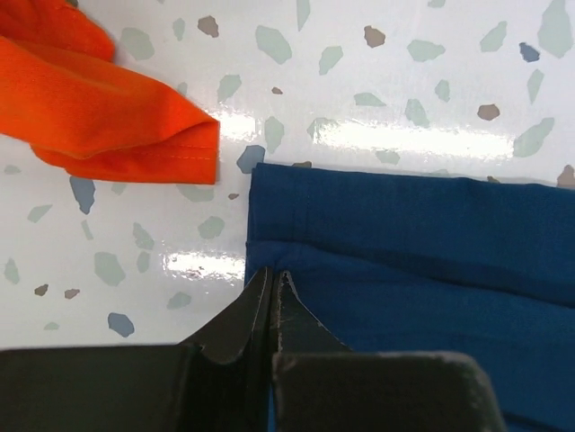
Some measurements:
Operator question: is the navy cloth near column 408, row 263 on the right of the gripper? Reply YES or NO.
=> YES
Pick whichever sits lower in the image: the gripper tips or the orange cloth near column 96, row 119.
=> the gripper tips
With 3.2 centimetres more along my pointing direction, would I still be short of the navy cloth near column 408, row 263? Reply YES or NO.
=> NO
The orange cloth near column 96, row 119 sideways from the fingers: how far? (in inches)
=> left by 2.5 inches
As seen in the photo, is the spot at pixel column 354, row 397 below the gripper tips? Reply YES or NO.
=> YES
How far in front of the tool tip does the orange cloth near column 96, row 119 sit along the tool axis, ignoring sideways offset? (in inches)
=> 1.2 inches
